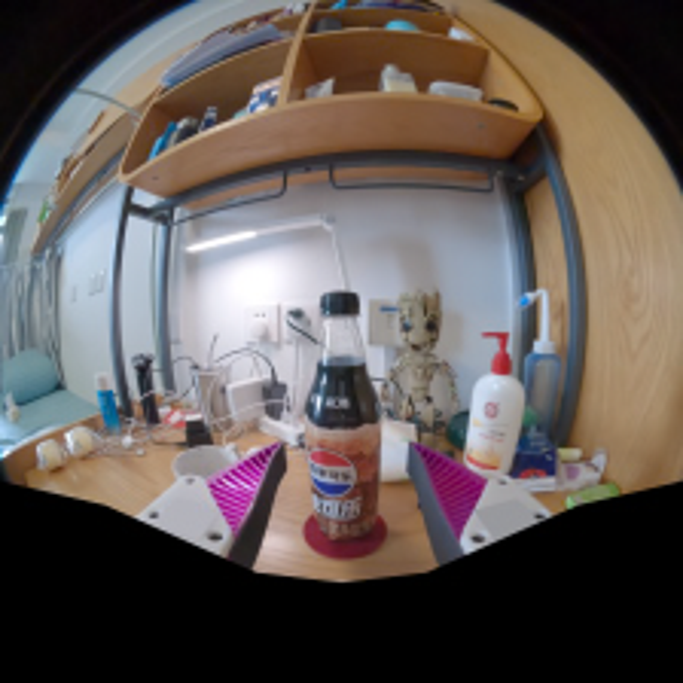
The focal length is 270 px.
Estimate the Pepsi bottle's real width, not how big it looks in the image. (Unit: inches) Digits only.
2.1
